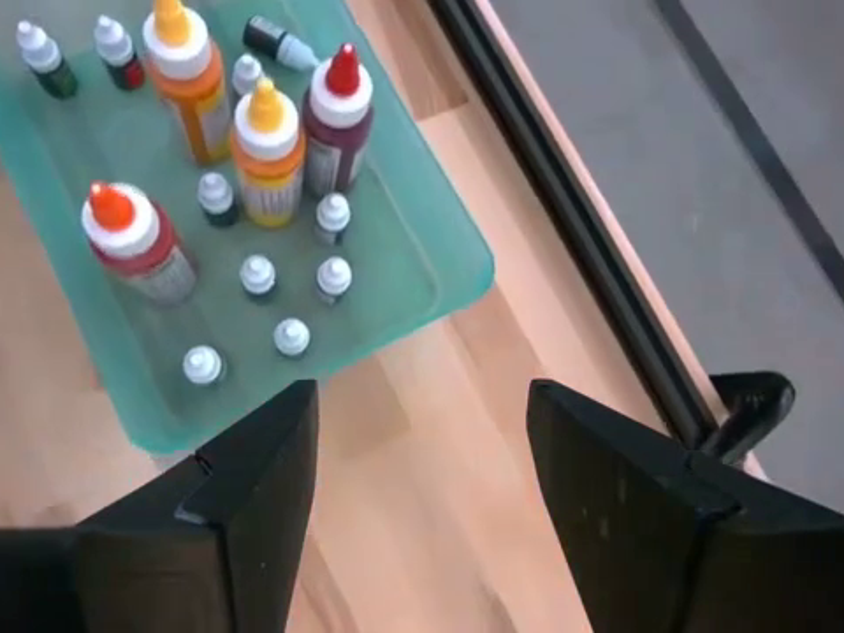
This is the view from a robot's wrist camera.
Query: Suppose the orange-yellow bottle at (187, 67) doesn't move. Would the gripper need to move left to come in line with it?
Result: yes
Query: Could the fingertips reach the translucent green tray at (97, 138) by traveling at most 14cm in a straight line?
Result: no
